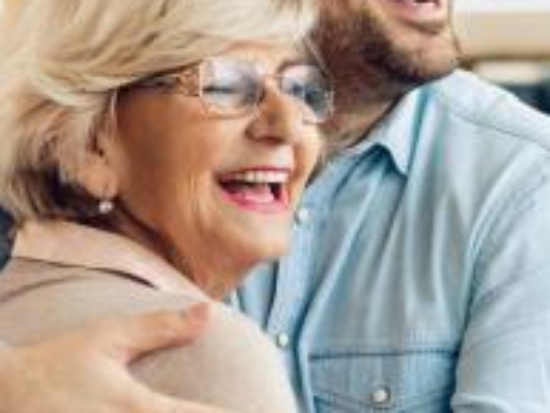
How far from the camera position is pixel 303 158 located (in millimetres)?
1473

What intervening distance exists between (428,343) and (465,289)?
0.05 metres

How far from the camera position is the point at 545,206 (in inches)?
59.8

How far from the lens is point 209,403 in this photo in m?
1.33

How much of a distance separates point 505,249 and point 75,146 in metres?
0.30

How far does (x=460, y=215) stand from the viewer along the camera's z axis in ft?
5.08

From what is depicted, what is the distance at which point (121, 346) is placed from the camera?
133 cm

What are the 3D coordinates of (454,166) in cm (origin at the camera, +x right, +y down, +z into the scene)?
(13, -3, 159)

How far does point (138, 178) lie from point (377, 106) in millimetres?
249

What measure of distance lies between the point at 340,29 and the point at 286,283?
189 mm

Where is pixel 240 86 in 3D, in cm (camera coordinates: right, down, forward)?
(-2, -8, 143)

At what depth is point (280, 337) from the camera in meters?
1.59

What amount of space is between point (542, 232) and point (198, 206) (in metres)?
0.24

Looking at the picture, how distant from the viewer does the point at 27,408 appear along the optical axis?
133 centimetres

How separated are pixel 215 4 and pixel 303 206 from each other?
27 centimetres

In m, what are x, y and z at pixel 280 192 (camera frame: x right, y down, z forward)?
(0.00, -0.01, 1.48)

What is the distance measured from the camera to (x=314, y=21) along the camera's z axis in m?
1.50

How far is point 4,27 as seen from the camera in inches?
59.9
